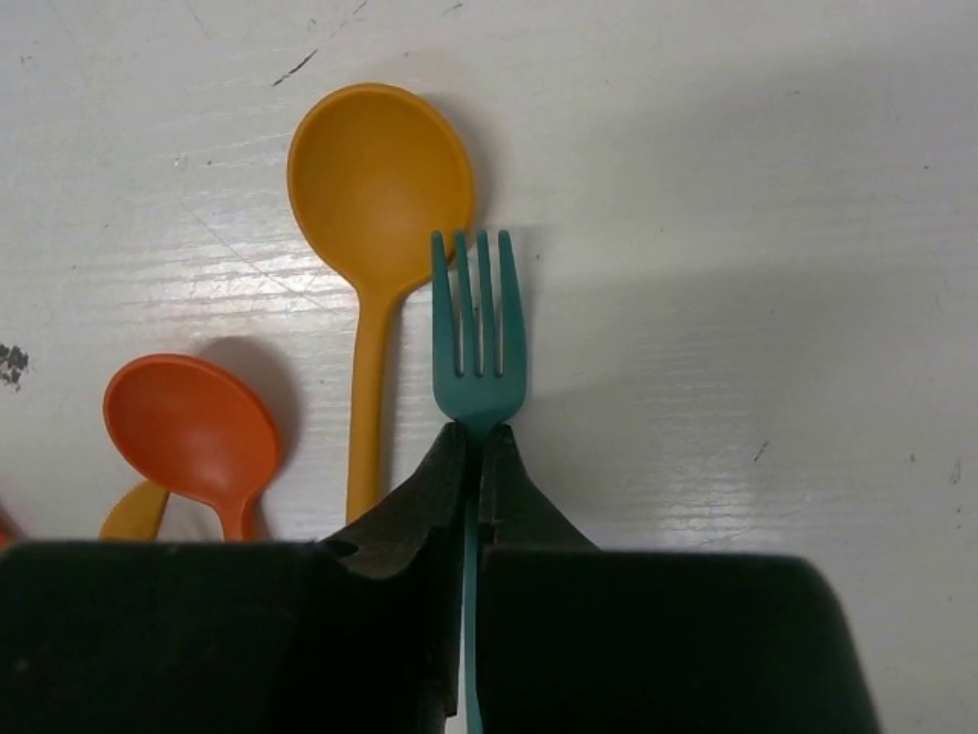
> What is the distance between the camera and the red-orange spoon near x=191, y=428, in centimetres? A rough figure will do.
15 cm.
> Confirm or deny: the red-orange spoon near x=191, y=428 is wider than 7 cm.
No.
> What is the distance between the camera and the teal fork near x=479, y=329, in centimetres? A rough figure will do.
It's about 14 cm away.
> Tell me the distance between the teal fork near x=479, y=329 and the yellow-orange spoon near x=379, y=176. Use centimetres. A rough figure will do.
Estimated: 4 cm.
